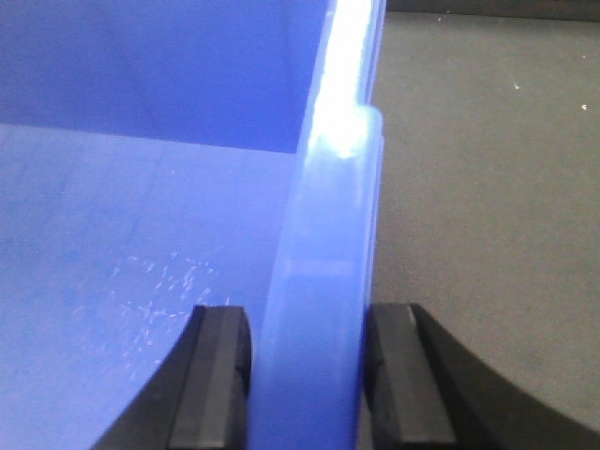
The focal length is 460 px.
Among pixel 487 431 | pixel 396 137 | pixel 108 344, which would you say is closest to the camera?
pixel 487 431

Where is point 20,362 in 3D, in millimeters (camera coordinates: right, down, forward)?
(-160, 88, 267)

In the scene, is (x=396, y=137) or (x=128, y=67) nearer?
(x=128, y=67)

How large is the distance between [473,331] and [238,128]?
1.140 feet

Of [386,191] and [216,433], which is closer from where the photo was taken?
[216,433]

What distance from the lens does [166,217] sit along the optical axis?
30.6 cm

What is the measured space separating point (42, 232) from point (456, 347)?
0.294 metres

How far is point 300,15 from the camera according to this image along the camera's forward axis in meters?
0.229

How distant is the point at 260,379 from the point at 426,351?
0.112ft

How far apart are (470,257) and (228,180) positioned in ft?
1.165

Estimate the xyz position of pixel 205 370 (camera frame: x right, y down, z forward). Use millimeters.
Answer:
(-17, 30, 86)

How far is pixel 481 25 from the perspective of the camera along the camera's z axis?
86.0 cm

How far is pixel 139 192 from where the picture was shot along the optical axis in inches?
12.42

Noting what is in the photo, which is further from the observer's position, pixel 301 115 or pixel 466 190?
pixel 466 190

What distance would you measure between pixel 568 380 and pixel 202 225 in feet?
1.323

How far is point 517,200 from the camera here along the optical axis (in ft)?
2.000

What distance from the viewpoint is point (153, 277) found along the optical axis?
287 millimetres

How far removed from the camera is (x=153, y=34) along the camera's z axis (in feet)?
0.822

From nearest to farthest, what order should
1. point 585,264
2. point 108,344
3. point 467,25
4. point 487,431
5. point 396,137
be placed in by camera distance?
point 487,431, point 108,344, point 585,264, point 396,137, point 467,25

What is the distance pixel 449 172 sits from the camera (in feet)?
2.102

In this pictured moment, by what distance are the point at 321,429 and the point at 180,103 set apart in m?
0.246

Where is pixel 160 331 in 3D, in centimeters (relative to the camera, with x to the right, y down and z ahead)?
(-8.1, 7.1, 27.0)

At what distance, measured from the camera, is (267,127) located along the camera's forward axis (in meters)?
0.303
